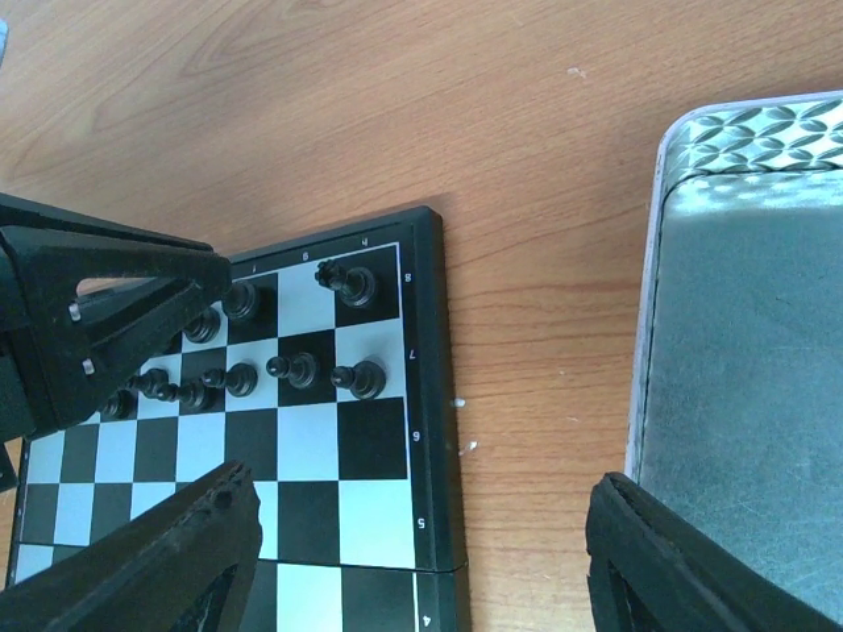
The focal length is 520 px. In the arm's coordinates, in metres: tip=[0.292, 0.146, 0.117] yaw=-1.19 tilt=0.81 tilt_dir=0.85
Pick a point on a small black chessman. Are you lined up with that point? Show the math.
Small black chessman: at (356, 283)
Going straight down, the gripper lands at: (558, 458)
Offset right in the picture: about -0.072 m
Offset up in the picture: about 0.070 m
Picture right, in the arm's axes = (cos(yaw), sin(yaw)) = (cos(-1.19), sin(-1.19)) = (0.372, -0.928)
Picture up, in the arm's axes = (-sin(yaw), cos(yaw)) = (0.928, 0.372)
Move = offset right * picture right + offset up * picture up = -0.072 * (0.372, -0.928) + 0.070 * (0.928, 0.372) = (0.038, 0.093) m
Target = tip + move = (0.292, 0.146) + (0.038, 0.093) = (0.330, 0.239) m
Distance to move = sqrt(0.038^2 + 0.093^2) = 0.100 m
Lined up (within 0.02 m)? 0.100 >= 0.02, so no
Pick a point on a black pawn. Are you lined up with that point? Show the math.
Black pawn: at (364, 381)
Going straight down, the gripper lands at: (558, 458)
Offset right in the picture: about -0.068 m
Offset up in the picture: about 0.029 m
Picture right, in the arm's axes = (cos(yaw), sin(yaw)) = (cos(-1.19), sin(-1.19)) = (0.372, -0.928)
Picture up, in the arm's axes = (-sin(yaw), cos(yaw)) = (0.928, 0.372)
Move = offset right * picture right + offset up * picture up = -0.068 * (0.372, -0.928) + 0.029 * (0.928, 0.372) = (0.002, 0.074) m
Target = tip + move = (0.292, 0.146) + (0.002, 0.074) = (0.294, 0.220) m
Distance to move = sqrt(0.002^2 + 0.074^2) = 0.074 m
Lined up (within 0.02 m)? 0.074 >= 0.02, so no
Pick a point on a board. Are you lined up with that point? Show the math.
Board: at (358, 477)
Going straight down, the gripper lands at: (558, 458)
Offset right in the picture: about -0.075 m
Offset up in the picture: about -0.008 m
Picture right, in the arm's axes = (cos(yaw), sin(yaw)) = (cos(-1.19), sin(-1.19)) = (0.372, -0.928)
Picture up, in the arm's axes = (-sin(yaw), cos(yaw)) = (0.928, 0.372)
Move = offset right * picture right + offset up * picture up = -0.075 * (0.372, -0.928) + (-0.008) * (0.928, 0.372) = (-0.035, 0.067) m
Target = tip + move = (0.292, 0.146) + (-0.035, 0.067) = (0.257, 0.213) m
Distance to move = sqrt((-0.035)^2 + 0.067^2) = 0.076 m
Lined up (within 0.02 m)? 0.076 >= 0.02, so no
